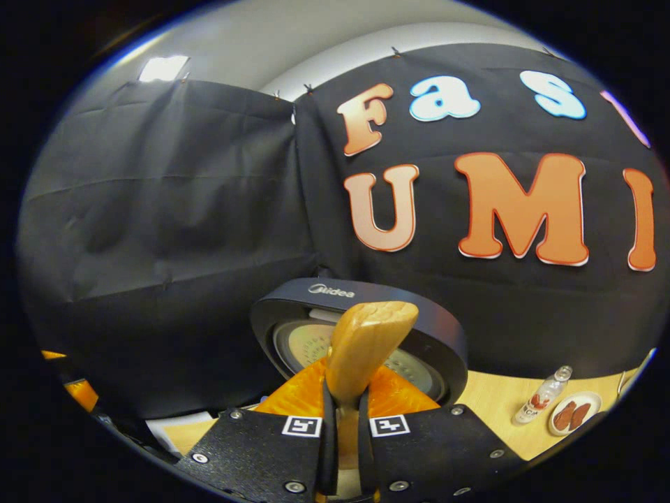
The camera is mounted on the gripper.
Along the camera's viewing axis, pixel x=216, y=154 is 28.4 inches out.
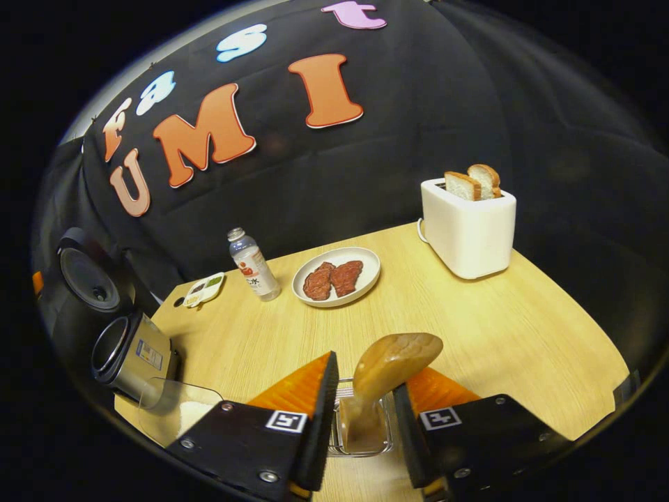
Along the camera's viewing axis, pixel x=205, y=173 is 23.7 inches out.
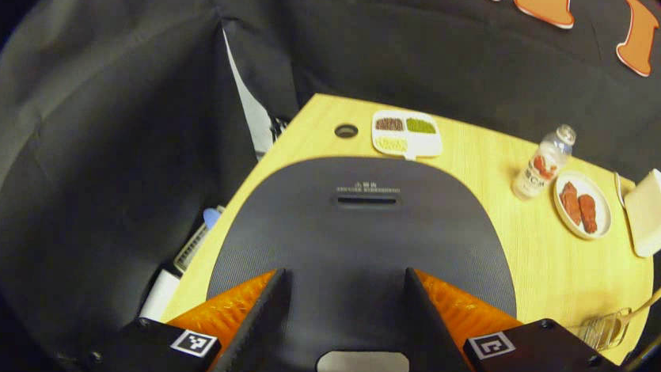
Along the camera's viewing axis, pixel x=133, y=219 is 23.4 inches out.
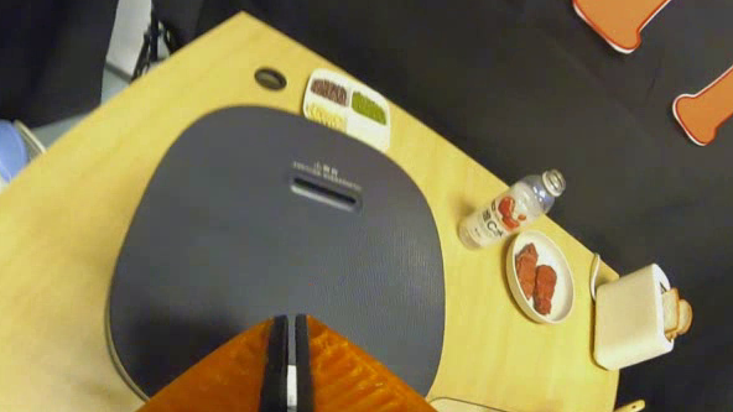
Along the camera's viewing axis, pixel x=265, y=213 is 8.7 inches out.
